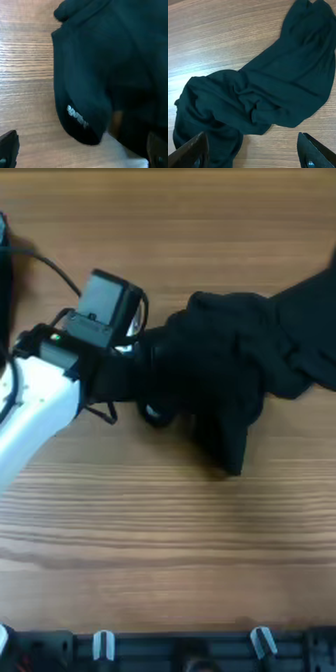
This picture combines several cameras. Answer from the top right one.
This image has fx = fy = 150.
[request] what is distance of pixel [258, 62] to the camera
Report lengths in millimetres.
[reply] approx. 367 millimetres
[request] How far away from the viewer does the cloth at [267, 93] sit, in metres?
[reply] approx. 0.351 metres
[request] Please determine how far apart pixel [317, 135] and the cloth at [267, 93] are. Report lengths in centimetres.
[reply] approx. 14.1 centimetres
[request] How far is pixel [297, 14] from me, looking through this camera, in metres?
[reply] approx. 0.348 metres
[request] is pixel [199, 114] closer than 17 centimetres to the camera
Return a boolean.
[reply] false
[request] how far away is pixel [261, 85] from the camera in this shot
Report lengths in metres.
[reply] approx. 0.356 metres
